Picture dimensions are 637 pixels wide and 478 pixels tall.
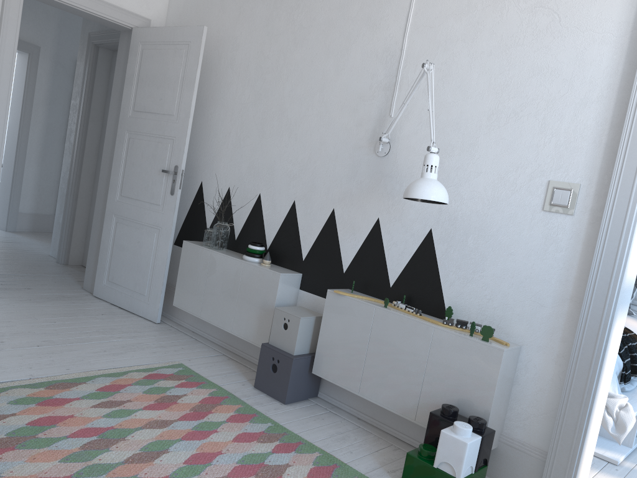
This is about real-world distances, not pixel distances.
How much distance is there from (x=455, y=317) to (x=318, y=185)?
112 cm

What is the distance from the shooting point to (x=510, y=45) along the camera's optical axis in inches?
97.0

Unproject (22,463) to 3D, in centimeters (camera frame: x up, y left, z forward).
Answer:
(-76, 102, 191)

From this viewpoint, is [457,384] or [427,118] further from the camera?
[427,118]

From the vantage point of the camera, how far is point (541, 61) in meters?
2.37

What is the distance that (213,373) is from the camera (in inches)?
123

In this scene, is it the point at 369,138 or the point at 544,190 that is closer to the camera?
the point at 544,190

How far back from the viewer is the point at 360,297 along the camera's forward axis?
2.77 metres

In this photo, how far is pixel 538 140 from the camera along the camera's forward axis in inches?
92.8

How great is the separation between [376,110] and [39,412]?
213cm

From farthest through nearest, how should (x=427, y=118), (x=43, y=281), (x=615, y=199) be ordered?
1. (x=43, y=281)
2. (x=427, y=118)
3. (x=615, y=199)

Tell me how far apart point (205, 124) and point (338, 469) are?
2595 mm

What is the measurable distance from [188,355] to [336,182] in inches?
54.0

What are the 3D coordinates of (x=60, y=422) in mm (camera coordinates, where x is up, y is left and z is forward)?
(-724, 1042, 2228)

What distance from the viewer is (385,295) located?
2.84 meters

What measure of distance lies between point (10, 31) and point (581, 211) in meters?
3.54

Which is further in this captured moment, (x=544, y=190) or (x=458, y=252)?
(x=458, y=252)

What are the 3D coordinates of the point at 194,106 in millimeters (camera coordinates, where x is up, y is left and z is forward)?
(930, 845, 3754)

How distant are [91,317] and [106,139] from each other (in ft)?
4.78

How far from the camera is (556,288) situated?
2275 mm

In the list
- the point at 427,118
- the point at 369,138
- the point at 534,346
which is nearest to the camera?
the point at 534,346

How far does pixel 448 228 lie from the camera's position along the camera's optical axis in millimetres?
2619

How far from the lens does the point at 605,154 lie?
2.18 m
